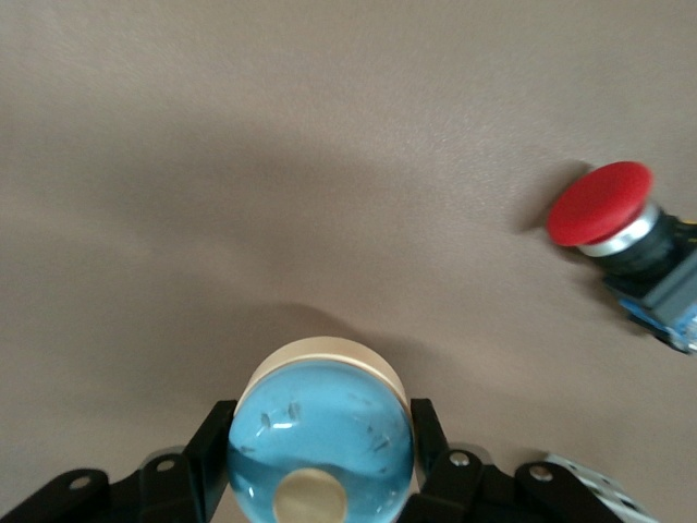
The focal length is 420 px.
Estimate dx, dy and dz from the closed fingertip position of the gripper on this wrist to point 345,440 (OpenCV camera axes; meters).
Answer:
(0.009, -0.009, -0.043)

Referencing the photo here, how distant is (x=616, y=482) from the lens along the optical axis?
0.650 ft

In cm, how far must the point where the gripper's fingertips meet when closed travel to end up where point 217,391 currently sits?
5.6

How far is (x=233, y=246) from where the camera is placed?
0.577 feet

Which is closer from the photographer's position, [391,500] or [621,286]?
[391,500]

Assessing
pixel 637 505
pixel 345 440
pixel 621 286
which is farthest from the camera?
pixel 637 505

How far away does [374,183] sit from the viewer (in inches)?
6.68

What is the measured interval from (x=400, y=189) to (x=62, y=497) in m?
0.141

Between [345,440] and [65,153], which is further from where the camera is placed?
[65,153]

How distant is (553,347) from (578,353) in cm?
1.2

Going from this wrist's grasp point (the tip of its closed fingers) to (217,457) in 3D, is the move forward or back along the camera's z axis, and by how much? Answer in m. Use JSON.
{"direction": "back", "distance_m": 0.031}

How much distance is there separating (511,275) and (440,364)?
4.9 cm

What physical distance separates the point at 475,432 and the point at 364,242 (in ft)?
0.335

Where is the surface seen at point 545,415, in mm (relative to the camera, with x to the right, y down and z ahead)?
(88, 70, 191)

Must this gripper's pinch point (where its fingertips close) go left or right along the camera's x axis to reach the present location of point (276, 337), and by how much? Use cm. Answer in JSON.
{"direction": "left", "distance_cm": 2.2}

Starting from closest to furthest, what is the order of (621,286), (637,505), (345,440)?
(345,440), (621,286), (637,505)

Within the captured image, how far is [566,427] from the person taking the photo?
0.630ft

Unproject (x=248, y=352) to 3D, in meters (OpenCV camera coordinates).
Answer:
(-0.045, 0.039, 0.186)

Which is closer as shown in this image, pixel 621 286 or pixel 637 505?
pixel 621 286

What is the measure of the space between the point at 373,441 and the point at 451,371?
75 mm

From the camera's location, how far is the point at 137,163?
16.9 cm

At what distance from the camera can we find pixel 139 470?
4.36 inches

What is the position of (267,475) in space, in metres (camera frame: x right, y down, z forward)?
(-0.024, 0.061, 0.120)

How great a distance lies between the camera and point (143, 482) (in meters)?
0.105

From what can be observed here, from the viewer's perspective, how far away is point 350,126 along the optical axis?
165 millimetres

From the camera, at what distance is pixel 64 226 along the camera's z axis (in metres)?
0.175

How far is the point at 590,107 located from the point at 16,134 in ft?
0.746
